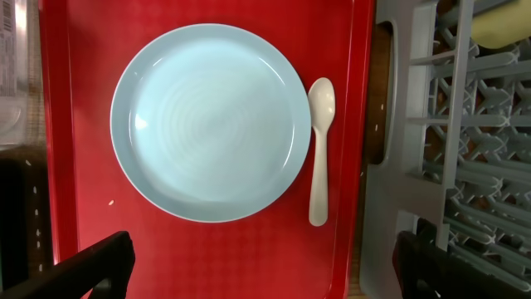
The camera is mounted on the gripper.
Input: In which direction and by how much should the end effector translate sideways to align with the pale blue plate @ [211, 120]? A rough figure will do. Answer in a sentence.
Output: The sideways correction needed to align the end effector with the pale blue plate @ [211, 120] is 0.05 metres to the left.
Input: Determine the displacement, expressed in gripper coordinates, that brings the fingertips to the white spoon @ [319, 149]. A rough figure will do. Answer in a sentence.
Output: The fingertips will meet the white spoon @ [319, 149] after a gripper-frame move of 0.06 metres to the right, 0.05 metres down and 0.19 metres forward.
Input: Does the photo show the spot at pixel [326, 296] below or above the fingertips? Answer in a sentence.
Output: In the photo, the spot at pixel [326, 296] is below the fingertips.
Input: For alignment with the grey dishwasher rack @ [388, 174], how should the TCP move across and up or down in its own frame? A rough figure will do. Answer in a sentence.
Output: The in-plane displacement from the gripper axis to the grey dishwasher rack @ [388, 174] amounts to 0.13 metres to the right and 0.07 metres down.
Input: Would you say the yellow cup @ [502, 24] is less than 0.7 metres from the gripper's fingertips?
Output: Yes
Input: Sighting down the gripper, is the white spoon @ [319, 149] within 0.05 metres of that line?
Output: No
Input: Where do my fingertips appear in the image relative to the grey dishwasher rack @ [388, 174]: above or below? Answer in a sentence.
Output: The fingertips appear below the grey dishwasher rack @ [388, 174] in the image.
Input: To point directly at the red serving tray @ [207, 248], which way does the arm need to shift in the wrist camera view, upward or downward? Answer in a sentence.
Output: In the wrist camera frame, the gripper points at the red serving tray @ [207, 248] by going down.
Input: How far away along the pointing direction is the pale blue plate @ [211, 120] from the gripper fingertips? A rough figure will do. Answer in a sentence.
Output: The forward distance from the fingertips along the gripper's pointing direction to the pale blue plate @ [211, 120] is 0.18 metres.
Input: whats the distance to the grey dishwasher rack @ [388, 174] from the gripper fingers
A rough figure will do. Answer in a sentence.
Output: Measured at the fingertips, my distance to the grey dishwasher rack @ [388, 174] is 0.22 metres.
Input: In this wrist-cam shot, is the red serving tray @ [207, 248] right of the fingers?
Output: No
